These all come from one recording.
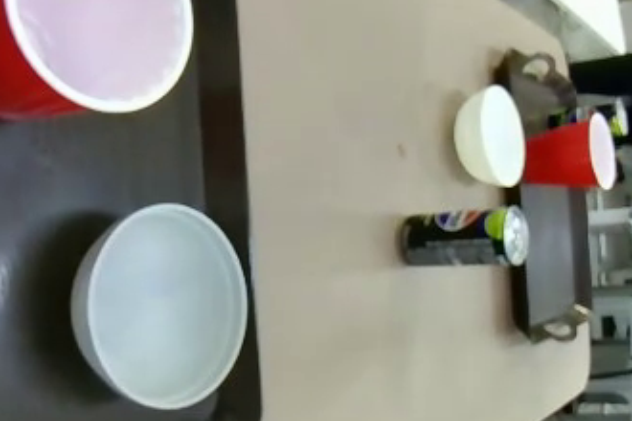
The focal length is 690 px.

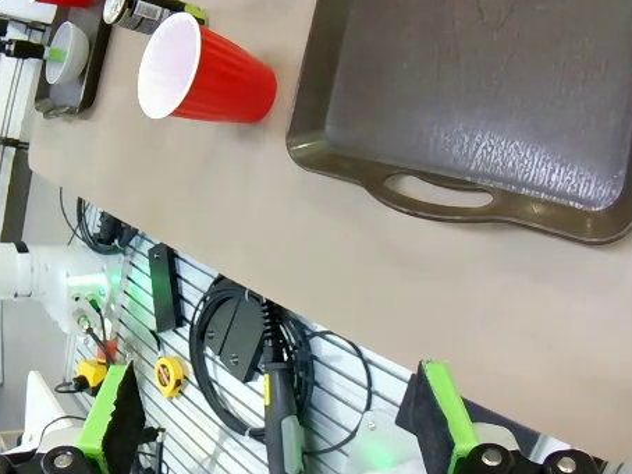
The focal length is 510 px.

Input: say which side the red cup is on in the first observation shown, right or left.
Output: right
